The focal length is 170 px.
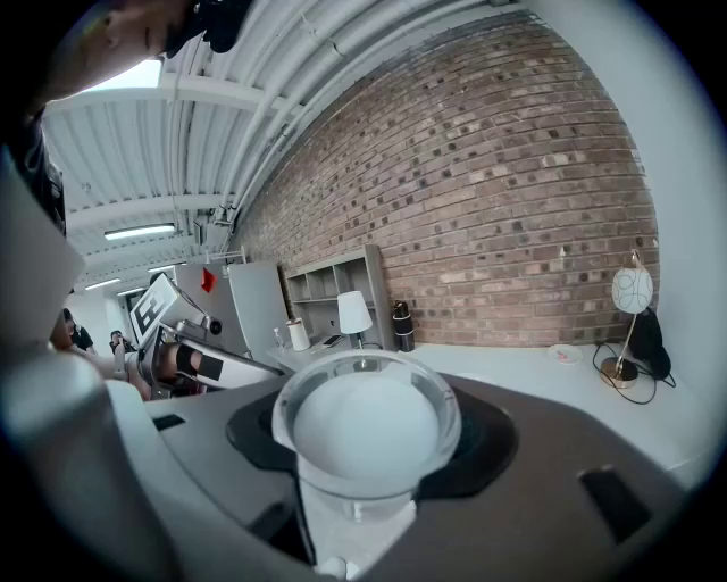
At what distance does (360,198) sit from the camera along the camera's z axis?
3.171 feet

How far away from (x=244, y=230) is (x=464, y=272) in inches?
127.20

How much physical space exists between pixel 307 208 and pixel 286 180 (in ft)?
1.667

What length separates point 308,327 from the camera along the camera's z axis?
1.496m

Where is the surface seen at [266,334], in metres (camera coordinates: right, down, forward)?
(-1.007, 0.461, 1.559)

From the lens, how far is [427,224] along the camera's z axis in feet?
2.514

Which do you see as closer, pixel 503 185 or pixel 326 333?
pixel 503 185

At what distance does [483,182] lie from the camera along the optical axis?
22.37 inches

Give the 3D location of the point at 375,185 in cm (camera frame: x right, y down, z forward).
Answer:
(5.2, -58.5, 88.7)

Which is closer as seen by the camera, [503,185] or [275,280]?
[503,185]

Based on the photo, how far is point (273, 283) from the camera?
5.437 feet

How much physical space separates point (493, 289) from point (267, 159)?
6.935ft

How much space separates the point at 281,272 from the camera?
1.811 m

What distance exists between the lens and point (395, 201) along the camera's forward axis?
0.837 metres

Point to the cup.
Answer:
(366, 423)

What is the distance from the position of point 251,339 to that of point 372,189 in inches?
64.66

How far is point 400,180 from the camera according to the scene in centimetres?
79.1

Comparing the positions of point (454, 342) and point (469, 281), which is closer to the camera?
point (469, 281)
